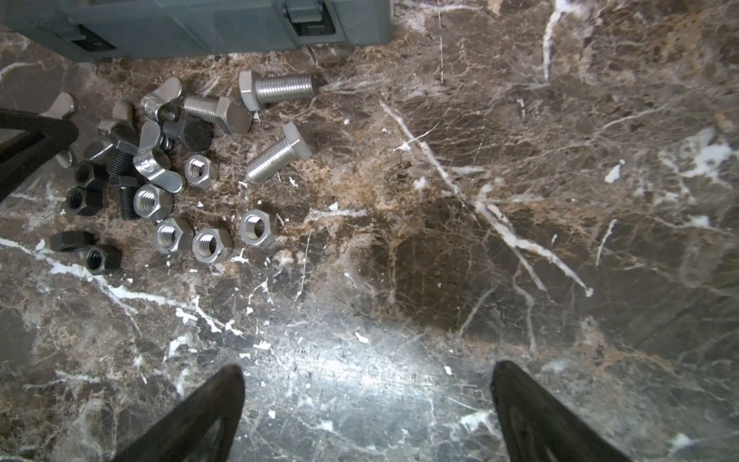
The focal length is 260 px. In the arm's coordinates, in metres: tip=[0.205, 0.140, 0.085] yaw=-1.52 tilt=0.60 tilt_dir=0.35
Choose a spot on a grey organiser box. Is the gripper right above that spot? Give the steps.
Grey organiser box: at (88, 29)
Spot straight below the gripper: (393, 324)
Offset right in the picture ~ -0.218 m
Offset up in the picture ~ 0.194 m
Picture right, in the arm's axes = (cos(yaw), sin(yaw)) = (cos(-1.52), sin(-1.52)) = (0.051, -0.999)
Picture up, in the arm's axes = (-sin(yaw), cos(yaw)) = (0.999, 0.051)
Move = offset right * picture right + offset up * picture up = -0.218 * (0.051, -0.999) + 0.194 * (0.999, 0.051) = (0.183, 0.228) m
Target = tip + move = (0.205, 0.140) + (0.183, 0.228) = (0.388, 0.368) m
Distance to move = sqrt(0.183**2 + 0.228**2) = 0.292 m
Lined up (within 0.02 m)? 0.292 >= 0.02, so no
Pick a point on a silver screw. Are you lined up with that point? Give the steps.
Silver screw: at (296, 146)
Spot straight below the gripper: (393, 324)
Offset right in the picture ~ -0.060 m
Offset up in the picture ~ 0.107 m
Picture right, in the arm's axes = (cos(yaw), sin(yaw)) = (cos(-1.52), sin(-1.52)) = (0.051, -0.999)
Picture up, in the arm's axes = (-sin(yaw), cos(yaw)) = (0.999, 0.051)
Move = offset right * picture right + offset up * picture up = -0.060 * (0.051, -0.999) + 0.107 * (0.999, 0.051) = (0.104, 0.065) m
Target = tip + move = (0.205, 0.140) + (0.104, 0.065) = (0.309, 0.205) m
Distance to move = sqrt(0.104**2 + 0.065**2) = 0.123 m
Lined up (within 0.02 m)? 0.123 >= 0.02, so no
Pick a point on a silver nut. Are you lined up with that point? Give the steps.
Silver nut: at (211, 243)
Spot straight below the gripper: (393, 324)
Offset right in the picture ~ -0.141 m
Offset up in the picture ~ 0.050 m
Picture right, in the arm's axes = (cos(yaw), sin(yaw)) = (cos(-1.52), sin(-1.52)) = (0.051, -0.999)
Picture up, in the arm's axes = (-sin(yaw), cos(yaw)) = (0.999, 0.051)
Move = offset right * picture right + offset up * picture up = -0.141 * (0.051, -0.999) + 0.050 * (0.999, 0.051) = (0.043, 0.143) m
Target = tip + move = (0.205, 0.140) + (0.043, 0.143) = (0.248, 0.283) m
Distance to move = sqrt(0.043**2 + 0.143**2) = 0.149 m
Lined up (within 0.02 m)? 0.149 >= 0.02, so no
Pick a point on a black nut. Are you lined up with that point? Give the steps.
Black nut: at (83, 201)
Spot straight below the gripper: (393, 324)
Offset right in the picture ~ -0.253 m
Offset up in the picture ~ 0.082 m
Picture right, in the arm's axes = (cos(yaw), sin(yaw)) = (cos(-1.52), sin(-1.52)) = (0.051, -0.999)
Picture up, in the arm's axes = (-sin(yaw), cos(yaw)) = (0.999, 0.051)
Move = offset right * picture right + offset up * picture up = -0.253 * (0.051, -0.999) + 0.082 * (0.999, 0.051) = (0.069, 0.257) m
Target = tip + move = (0.205, 0.140) + (0.069, 0.257) = (0.274, 0.397) m
Distance to move = sqrt(0.069**2 + 0.257**2) = 0.266 m
Lined up (within 0.02 m)? 0.266 >= 0.02, so no
